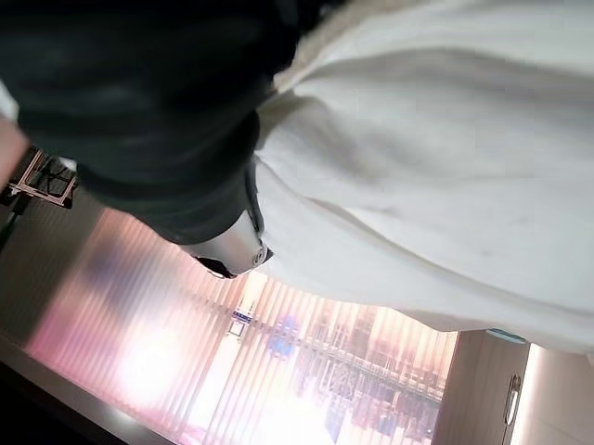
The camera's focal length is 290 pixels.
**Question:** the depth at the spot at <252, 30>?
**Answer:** 5.1 inches

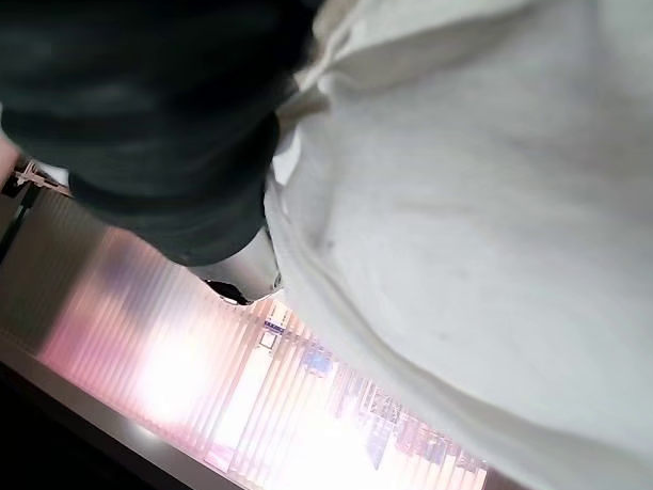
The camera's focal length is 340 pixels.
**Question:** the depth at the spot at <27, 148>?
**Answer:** 5.1 inches

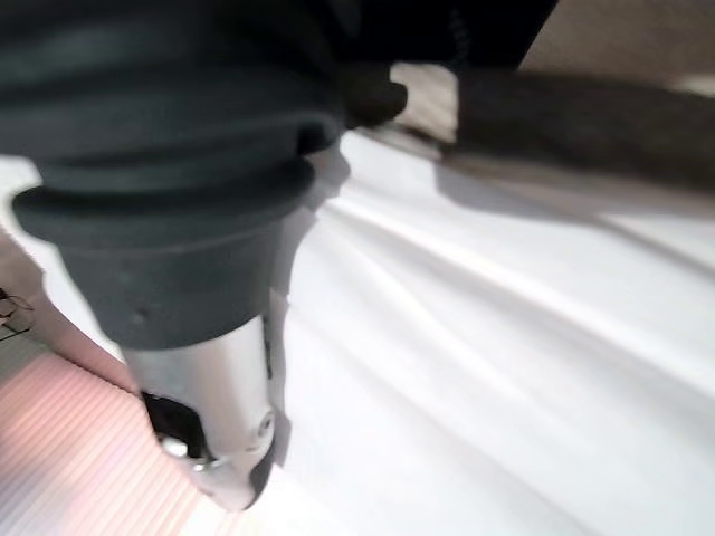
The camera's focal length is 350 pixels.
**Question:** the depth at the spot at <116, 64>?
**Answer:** 4.1 inches

